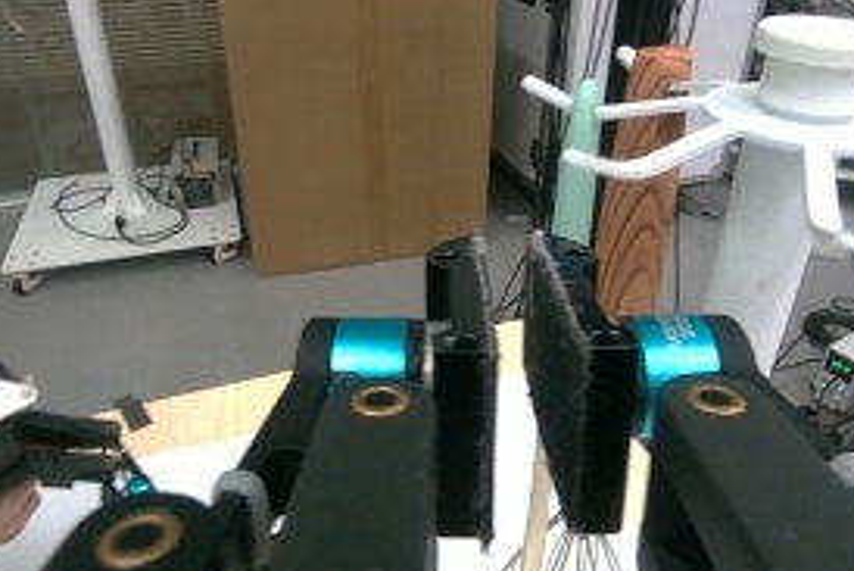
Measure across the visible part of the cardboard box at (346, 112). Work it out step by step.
Real size ≈ 72.9 cm
Edges: (233, 116), (491, 109)
Apparent size = sqrt((491 - 233)^2 + (116 - 109)^2) = 258 px
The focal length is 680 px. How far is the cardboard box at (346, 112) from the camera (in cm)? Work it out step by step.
Depth = focal length * real size / apparent size = 680 * 72.9 / 258 = 192.1 cm
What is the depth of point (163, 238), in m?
2.044
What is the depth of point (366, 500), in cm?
5.5
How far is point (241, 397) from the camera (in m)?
0.688
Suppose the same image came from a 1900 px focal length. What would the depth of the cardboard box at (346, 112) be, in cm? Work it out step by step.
Depth = focal length * real size / apparent size = 1900 * 72.9 / 258 = 536.9 cm
